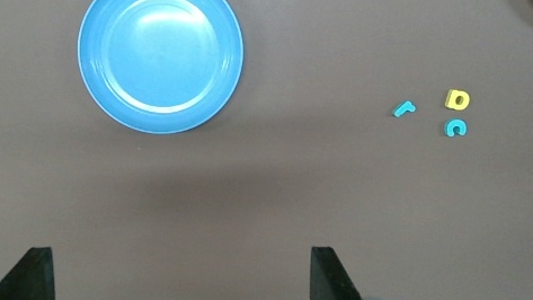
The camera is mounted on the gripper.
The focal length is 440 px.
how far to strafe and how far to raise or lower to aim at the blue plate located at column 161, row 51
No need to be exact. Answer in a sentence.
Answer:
You point straight at the blue plate after moving 51 mm to the left and 79 mm up.
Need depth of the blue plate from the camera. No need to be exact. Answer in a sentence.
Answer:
The photo places the blue plate at a depth of 540 mm.
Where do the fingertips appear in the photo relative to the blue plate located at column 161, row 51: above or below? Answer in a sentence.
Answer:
In the photo, the fingertips are below the blue plate located at column 161, row 51.
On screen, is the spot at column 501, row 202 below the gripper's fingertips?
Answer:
No.
